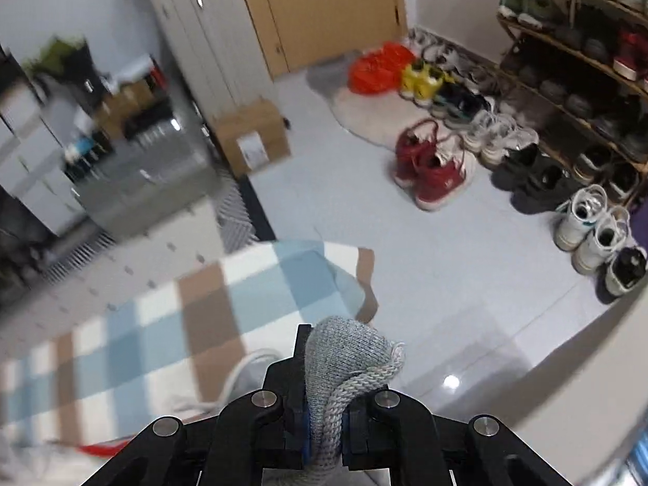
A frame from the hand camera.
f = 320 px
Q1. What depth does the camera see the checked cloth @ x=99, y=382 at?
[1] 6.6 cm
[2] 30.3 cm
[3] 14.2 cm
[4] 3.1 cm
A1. 2

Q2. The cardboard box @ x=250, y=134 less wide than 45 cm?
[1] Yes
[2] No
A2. 1

